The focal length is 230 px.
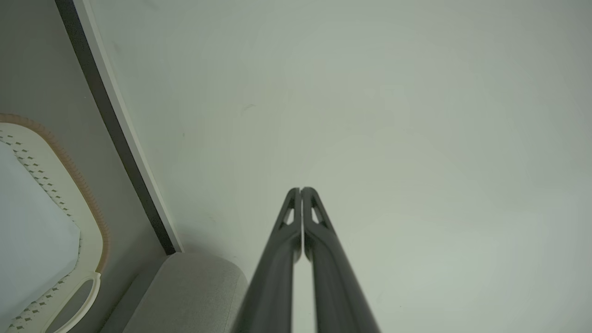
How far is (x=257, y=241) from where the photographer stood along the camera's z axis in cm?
78.7

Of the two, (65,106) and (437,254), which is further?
(437,254)

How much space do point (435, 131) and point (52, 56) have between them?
0.860 m

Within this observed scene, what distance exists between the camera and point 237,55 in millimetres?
474

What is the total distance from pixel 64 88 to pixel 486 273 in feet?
4.617

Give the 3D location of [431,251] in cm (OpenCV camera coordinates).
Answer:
(47.9, 26.6, 79.0)

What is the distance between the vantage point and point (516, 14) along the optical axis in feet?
1.350

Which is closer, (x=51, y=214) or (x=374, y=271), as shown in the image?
(x=51, y=214)

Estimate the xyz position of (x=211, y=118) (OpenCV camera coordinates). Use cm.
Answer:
(-20.9, -14.5, 55.2)

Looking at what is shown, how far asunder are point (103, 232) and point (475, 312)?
56.48 inches

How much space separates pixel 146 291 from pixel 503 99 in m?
1.012

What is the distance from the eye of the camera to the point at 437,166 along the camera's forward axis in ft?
1.987

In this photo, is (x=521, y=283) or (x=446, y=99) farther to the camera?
(x=521, y=283)

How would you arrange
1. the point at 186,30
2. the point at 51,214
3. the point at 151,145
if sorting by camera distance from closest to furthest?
the point at 51,214 < the point at 186,30 < the point at 151,145

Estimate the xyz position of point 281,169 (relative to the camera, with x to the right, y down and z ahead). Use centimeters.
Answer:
(-4.1, -1.9, 62.7)

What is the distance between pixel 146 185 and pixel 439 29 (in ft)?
2.699

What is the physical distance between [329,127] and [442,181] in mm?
366

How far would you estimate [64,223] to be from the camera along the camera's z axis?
0.383 meters

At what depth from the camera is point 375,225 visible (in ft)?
2.401

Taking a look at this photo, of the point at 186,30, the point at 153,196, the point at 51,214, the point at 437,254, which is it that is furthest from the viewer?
the point at 437,254

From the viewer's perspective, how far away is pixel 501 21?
421 mm

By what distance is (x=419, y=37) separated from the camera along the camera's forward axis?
447 millimetres

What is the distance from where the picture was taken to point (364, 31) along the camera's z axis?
0.445 m
